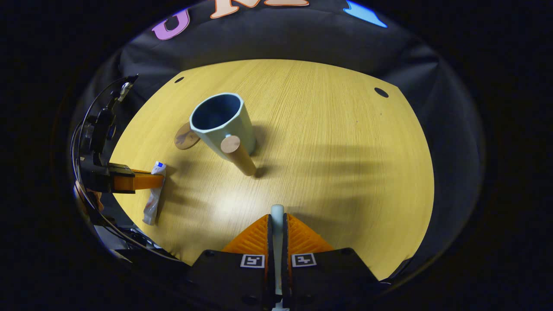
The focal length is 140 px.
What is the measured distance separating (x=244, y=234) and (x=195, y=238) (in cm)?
18.2

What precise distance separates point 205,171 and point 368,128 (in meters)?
0.374

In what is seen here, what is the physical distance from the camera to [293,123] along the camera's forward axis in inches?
11.04

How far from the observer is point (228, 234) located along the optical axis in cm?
19.1

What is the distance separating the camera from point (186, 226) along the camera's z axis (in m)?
0.196

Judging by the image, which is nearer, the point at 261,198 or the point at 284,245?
the point at 284,245

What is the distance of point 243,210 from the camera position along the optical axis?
0.210 m

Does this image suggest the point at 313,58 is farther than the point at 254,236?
Yes

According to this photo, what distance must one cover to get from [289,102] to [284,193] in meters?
0.239

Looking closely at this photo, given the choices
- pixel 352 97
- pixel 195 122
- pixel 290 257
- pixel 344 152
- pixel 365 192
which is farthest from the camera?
pixel 352 97

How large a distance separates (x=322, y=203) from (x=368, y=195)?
0.093 metres

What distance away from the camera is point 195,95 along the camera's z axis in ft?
1.173

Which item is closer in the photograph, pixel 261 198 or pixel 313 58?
pixel 261 198

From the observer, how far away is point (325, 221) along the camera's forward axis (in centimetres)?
19.4

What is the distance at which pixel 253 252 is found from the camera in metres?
0.072

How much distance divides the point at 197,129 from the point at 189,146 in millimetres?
144

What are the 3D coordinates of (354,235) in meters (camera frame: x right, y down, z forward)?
(0.135, 0.150, 0.177)

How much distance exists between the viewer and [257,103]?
1.031ft

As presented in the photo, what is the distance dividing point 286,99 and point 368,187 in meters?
0.289

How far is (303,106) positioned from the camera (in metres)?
0.302

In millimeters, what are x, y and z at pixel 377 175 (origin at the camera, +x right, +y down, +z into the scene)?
(201, 36, 222)

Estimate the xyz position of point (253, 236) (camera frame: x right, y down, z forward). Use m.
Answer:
(-0.018, 0.070, 0.094)

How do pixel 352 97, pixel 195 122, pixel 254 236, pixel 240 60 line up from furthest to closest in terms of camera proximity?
1. pixel 240 60
2. pixel 352 97
3. pixel 195 122
4. pixel 254 236
